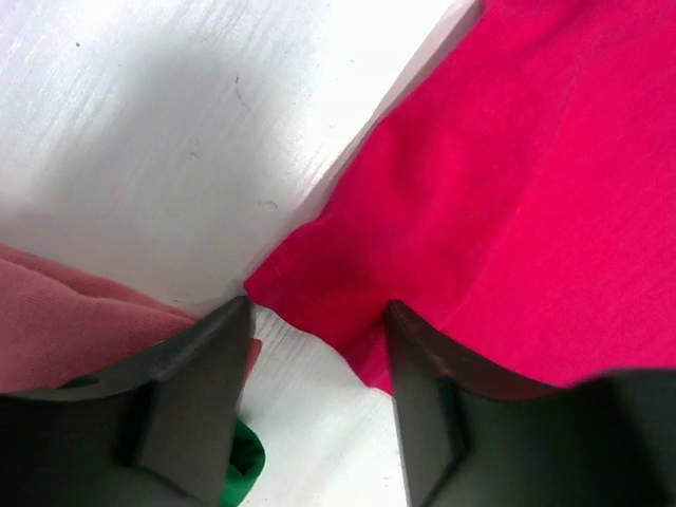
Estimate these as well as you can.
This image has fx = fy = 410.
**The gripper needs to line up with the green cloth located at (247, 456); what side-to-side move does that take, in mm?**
27 mm left

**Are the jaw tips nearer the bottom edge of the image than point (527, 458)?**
no

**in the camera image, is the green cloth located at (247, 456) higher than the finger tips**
no

